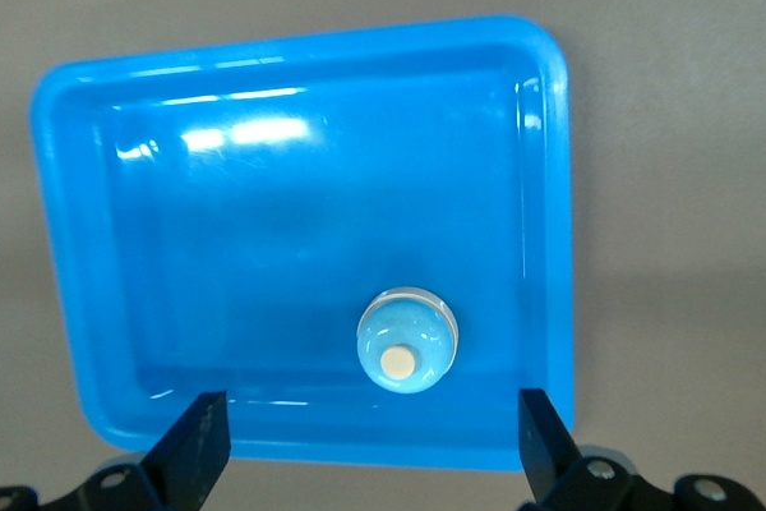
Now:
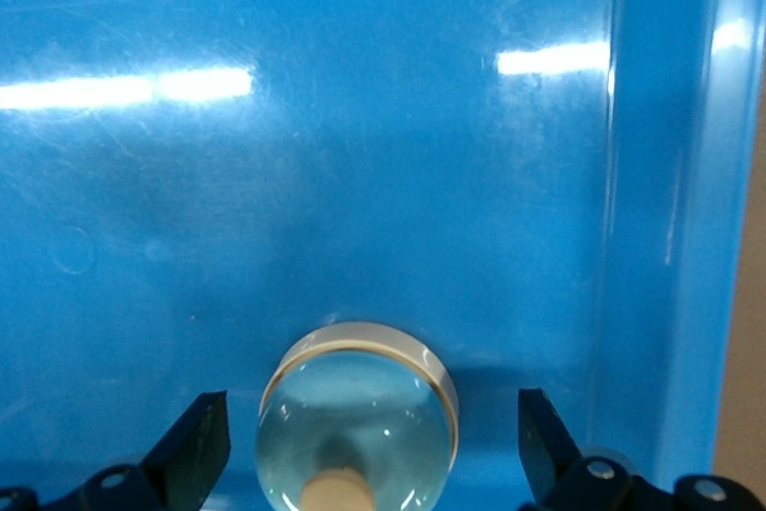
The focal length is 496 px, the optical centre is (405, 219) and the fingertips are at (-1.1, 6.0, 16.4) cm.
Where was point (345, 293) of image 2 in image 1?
[398, 272]
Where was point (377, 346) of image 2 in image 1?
[416, 296]
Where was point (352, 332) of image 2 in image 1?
[404, 290]
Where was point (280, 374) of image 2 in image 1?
[369, 310]
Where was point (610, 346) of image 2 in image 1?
[527, 295]
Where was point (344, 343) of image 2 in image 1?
[400, 295]
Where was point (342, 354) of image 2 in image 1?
[399, 299]
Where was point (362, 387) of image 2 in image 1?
[409, 313]
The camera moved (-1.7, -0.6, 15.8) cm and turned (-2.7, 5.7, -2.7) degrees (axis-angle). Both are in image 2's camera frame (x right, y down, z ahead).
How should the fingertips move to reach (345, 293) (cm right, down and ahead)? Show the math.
In image 1: (398, 272)
Lens distortion: small
With the camera's turn undone = (398, 272) rotated by (2.7, -5.7, 2.7) degrees = (347, 247)
Shift in y = 247 - 293 = -46 px
Pixels from centre = 247 - 219 = 28 px
Depth = (focal length × move down - pixels from centre × move ahead) / shift = (496 × (-0.6) - 28 × 15.8) / (-46) = (-297.6 - 442.4) / (-46) = -740 / (-46) = 16.1 cm
Right of the camera = (x - centre x) × depth / focal length = (345 - 405) × 16.1 / 496 = -1.9 cm
Down from the camera = (y - centre y) × depth / focal length = (293 - 219) × 16.1 / 496 = 2.4 cm
Offset = (right, down, depth) - fingertips = (-1.9, 2.4, 16.1) - (-1.1, 6.0, 16.4) = (-0.8, -3.6, -0.3) cm
Would the fingertips close on that exact spot? no
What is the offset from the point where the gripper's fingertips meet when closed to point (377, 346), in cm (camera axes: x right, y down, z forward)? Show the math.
In image 1: (416, 296)
Lens distortion: small
With the camera's turn undone = (416, 296) rotated by (2.7, -5.7, 2.7) degrees = (364, 272)
Shift in y = 272 - 346 = -74 px
Pixels from centre = 272 - 219 = 53 px
Depth = (focal length × move down - pixels from centre × move ahead) / shift = (496 × (-0.6) - 53 × 15.8) / (-74) = (-297.6 - 837.4) / (-74) = -1135 / (-74) = 15.3 cm
Right of the camera = (x - centre x) × depth / focal length = (377 - 405) × 15.3 / 496 = -0.9 cm
Down from the camera = (y - centre y) × depth / focal length = (346 - 219) × 15.3 / 496 = 3.9 cm
Offset = (right, down, depth) - fingertips = (-0.9, 3.9, 15.3) - (-1.1, 6.0, 16.4) = (0.2, -2.1, -1.1) cm
Would the fingertips close on that exact spot? no
